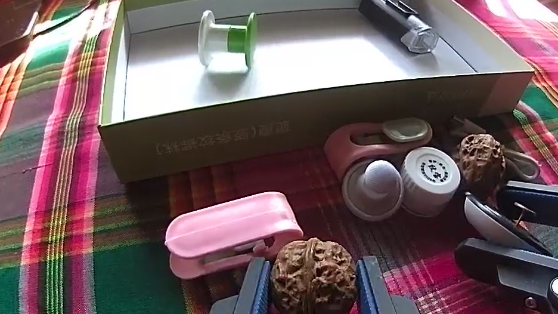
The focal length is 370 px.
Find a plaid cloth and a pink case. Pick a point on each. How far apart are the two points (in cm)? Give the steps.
Plaid cloth: pixel (5, 259), depth ≈ 12.1 cm
Pink case: pixel (223, 236), depth ≈ 11.9 cm
Offset across the image ≈ 11.1 cm
Depth offset = 12.1 − 11.9 = 0.2 cm
Straight-line distance = √(offset across the image² + depth offset²) = √(11.1² + 0.2²) = 11.1 cm
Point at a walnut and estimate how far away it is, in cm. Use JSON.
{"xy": [313, 273], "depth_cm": 10.8}
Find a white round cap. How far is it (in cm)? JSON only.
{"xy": [429, 174], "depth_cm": 15.2}
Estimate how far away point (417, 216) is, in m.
0.160
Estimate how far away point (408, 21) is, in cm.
24.0
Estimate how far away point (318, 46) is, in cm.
24.0
